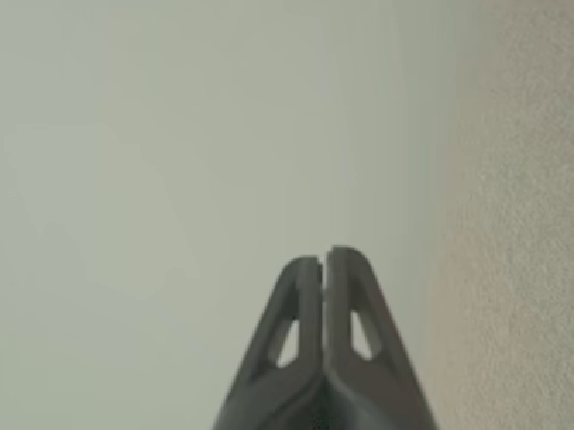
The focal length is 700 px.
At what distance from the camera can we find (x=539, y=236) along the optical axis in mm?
299

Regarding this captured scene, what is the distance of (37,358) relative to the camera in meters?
0.882

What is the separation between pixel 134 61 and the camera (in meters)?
0.669

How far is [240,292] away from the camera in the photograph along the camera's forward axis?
0.835 metres

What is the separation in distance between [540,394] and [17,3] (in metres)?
0.559

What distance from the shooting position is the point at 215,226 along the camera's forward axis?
0.780 meters

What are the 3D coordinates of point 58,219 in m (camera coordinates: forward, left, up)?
(0.768, 0.248, -0.003)

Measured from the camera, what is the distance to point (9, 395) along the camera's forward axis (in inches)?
36.14

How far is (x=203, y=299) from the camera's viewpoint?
83.8 cm

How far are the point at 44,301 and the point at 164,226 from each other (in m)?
0.179

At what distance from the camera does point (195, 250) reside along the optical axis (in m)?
0.797

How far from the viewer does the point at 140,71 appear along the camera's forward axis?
0.676 m

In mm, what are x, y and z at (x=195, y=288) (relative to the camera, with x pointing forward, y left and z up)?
(827, 107, -84)

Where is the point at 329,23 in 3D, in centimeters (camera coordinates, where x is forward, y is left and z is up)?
(65.5, -4.0, 18.5)

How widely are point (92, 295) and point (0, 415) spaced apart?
0.806 ft
